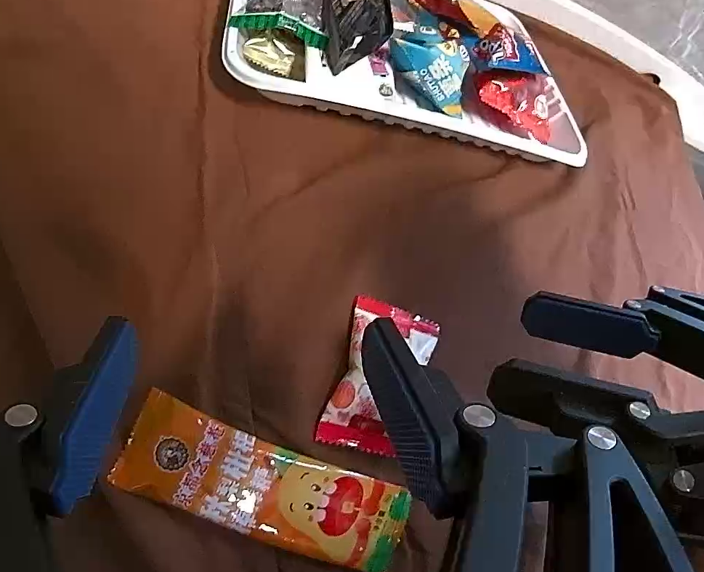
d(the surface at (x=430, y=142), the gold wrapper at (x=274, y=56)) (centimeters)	11.6
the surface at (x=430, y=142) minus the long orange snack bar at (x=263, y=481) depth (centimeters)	11.8
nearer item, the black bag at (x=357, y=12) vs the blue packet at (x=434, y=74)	black bag
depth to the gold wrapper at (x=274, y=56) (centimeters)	24.8
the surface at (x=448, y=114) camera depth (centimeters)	29.4
